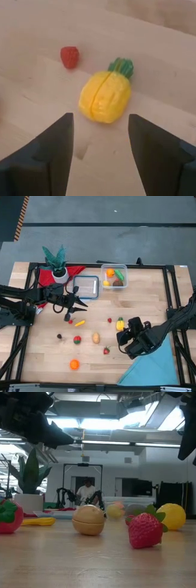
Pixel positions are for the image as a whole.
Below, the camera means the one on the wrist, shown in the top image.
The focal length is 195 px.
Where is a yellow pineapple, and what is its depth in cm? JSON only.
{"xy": [104, 95], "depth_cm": 18.7}
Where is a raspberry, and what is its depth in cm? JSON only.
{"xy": [69, 56], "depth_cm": 23.5}
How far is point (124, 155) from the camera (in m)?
0.20
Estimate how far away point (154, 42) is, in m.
0.24
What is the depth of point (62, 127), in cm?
7.8
